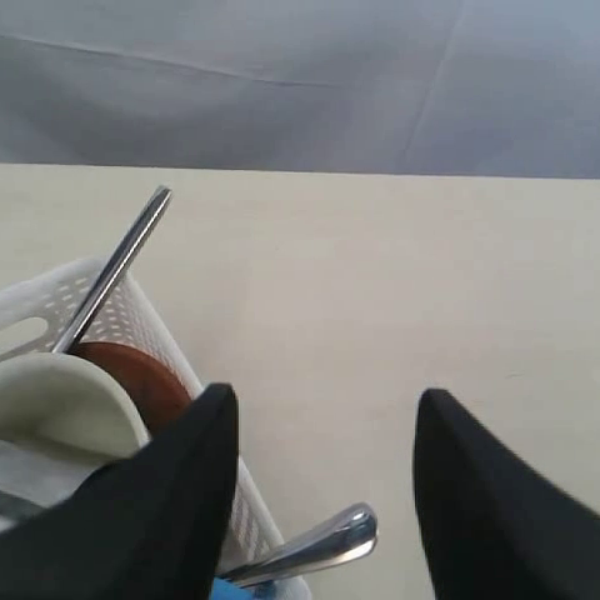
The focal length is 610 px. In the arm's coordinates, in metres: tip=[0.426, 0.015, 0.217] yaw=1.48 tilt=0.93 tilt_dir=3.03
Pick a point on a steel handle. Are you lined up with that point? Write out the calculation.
Steel handle: pixel (314, 544)
Spot straight below the gripper: (300, 552)
Offset right in the picture ≈ 0.005 m
Offset up in the picture ≈ 0.002 m
Picture right, in the arm's axes = (cos(yaw), sin(yaw)) = (cos(1.48), sin(1.48)) = (0.091, 0.996)
Picture up, in the arm's axes = (-sin(yaw), cos(yaw)) = (-0.996, 0.091)
Move = offset right × picture right + offset up × picture up = 0.005 × (0.091, 0.996) + 0.002 × (-0.996, 0.091) = (-0.002, 0.005) m
Goal = tip + move = (0.426, 0.015) + (-0.002, 0.005) = (0.424, 0.020) m
Distance to move = √((-0.002)² + 0.005²) = 0.005 m
Lined up (within 0.02 m)? 0.005 < 0.02, so yes
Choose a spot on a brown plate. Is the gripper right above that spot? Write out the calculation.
Brown plate: pixel (139, 374)
Spot straight below the gripper: (300, 552)
Offset right in the picture ≈ -0.081 m
Offset up in the picture ≈ 0.090 m
Picture right, in the arm's axes = (cos(yaw), sin(yaw)) = (cos(1.48), sin(1.48)) = (0.091, 0.996)
Picture up, in the arm's axes = (-sin(yaw), cos(yaw)) = (-0.996, 0.091)
Move = offset right × picture right + offset up × picture up = -0.081 × (0.091, 0.996) + 0.090 × (-0.996, 0.091) = (-0.097, -0.072) m
Goal = tip + move = (0.426, 0.015) + (-0.097, -0.072) = (0.329, -0.057) m
Distance to move = √((-0.097)² + (-0.072)²) = 0.121 m
Lined up (within 0.02 m)? 0.121 ≥ 0.02, so no
